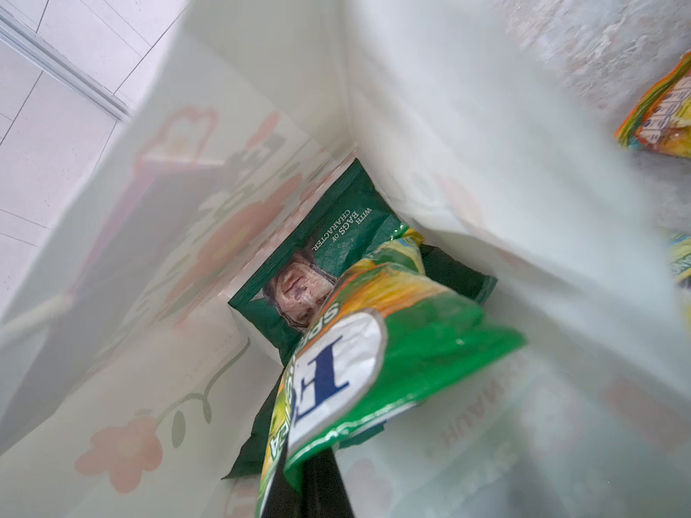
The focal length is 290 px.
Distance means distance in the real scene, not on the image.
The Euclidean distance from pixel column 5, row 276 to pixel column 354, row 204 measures 0.63 m.
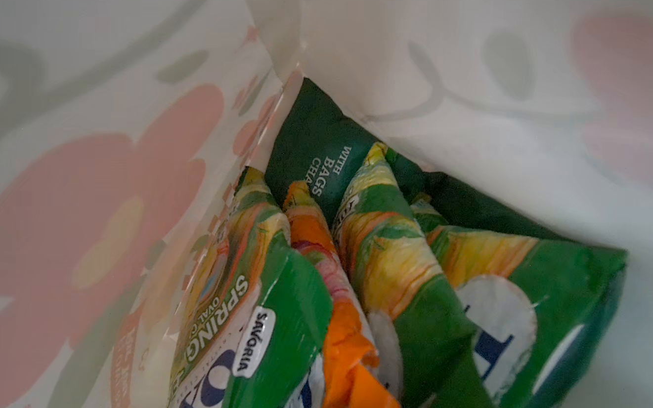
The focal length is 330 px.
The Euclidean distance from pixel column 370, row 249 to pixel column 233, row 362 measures 0.07 m.
